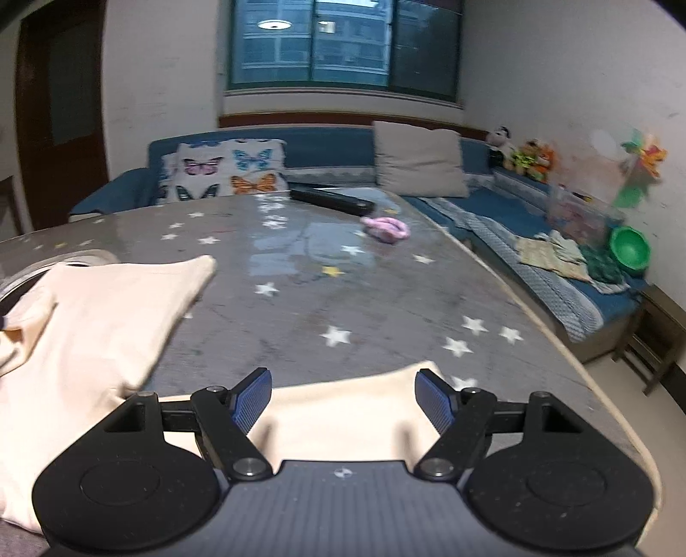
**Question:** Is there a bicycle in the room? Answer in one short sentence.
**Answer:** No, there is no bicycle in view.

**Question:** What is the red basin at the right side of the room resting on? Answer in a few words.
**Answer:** The basin is green, on the sofa.

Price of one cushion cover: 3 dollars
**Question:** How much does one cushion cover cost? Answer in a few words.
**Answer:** 3 dollars

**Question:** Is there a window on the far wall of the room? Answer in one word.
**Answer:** Yes

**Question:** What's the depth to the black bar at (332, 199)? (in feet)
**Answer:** 1.7 feet from the camera.

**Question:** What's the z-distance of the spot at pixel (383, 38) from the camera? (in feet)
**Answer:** Somewhere near 6.7 feet.

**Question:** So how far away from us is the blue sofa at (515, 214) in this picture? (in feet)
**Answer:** Roughly 5.1 feet.

